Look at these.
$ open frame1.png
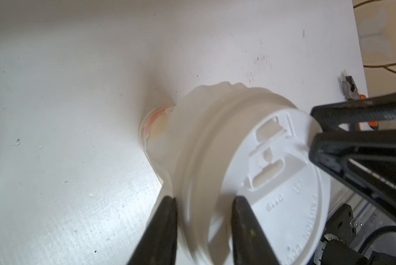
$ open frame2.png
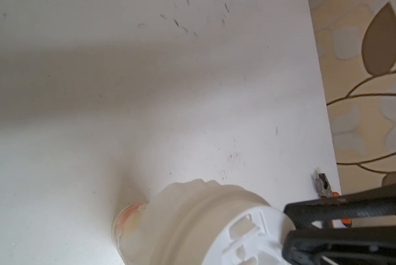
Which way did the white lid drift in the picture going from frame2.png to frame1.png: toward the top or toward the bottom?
Toward the top.
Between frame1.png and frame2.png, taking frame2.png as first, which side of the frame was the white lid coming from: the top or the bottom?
The bottom.
